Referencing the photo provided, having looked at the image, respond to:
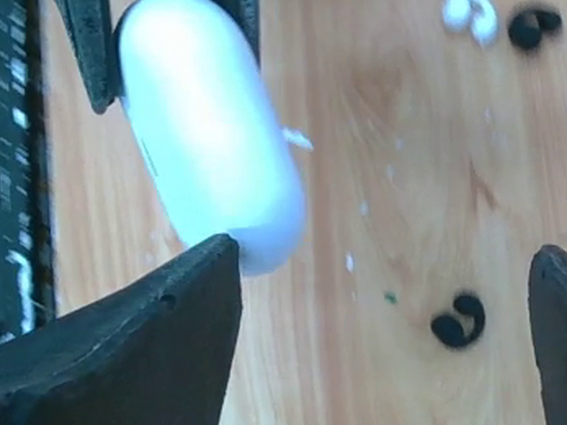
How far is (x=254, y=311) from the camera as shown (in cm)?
33.7

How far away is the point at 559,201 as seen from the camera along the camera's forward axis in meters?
0.32

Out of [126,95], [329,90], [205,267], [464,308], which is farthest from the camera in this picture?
[329,90]

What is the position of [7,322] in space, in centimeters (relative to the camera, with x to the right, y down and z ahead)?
(-12.5, 5.0, 35.6)

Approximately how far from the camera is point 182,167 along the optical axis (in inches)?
5.92

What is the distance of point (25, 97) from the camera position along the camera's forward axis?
0.36 m

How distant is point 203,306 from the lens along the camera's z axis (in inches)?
5.04

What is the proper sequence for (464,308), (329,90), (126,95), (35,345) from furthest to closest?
1. (329,90)
2. (464,308)
3. (126,95)
4. (35,345)

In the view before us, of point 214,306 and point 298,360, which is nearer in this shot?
point 214,306

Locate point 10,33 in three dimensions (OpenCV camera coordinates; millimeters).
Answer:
(-130, -88, 364)

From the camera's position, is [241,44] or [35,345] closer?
[35,345]

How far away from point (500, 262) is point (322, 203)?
0.09 m

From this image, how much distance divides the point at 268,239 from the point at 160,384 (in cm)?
5.2

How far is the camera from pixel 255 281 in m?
0.34

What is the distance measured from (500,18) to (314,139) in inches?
4.29

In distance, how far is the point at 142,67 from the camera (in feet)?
0.49

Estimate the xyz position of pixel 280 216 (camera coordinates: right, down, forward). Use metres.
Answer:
(0.000, 0.001, 0.153)

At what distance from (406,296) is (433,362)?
0.107 feet

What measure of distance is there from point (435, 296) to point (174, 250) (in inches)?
4.90

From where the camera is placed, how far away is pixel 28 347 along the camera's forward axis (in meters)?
0.10

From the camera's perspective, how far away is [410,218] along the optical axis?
0.33 meters

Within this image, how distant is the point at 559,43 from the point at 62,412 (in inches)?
12.08

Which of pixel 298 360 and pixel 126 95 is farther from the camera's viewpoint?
pixel 298 360
